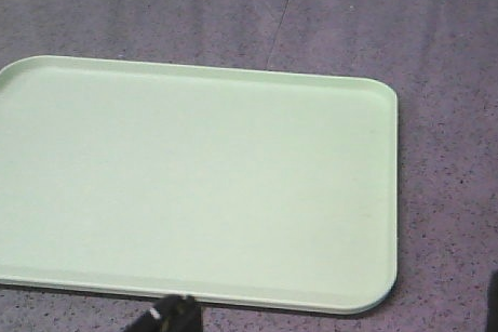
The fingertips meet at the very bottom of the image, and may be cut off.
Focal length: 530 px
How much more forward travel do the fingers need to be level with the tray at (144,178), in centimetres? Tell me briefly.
Approx. 28.8cm.
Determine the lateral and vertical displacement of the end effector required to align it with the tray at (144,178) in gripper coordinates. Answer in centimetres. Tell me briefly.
Shift 14.8cm left and 7.1cm down.
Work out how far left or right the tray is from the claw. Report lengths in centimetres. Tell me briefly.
It comes to 14.8cm left.
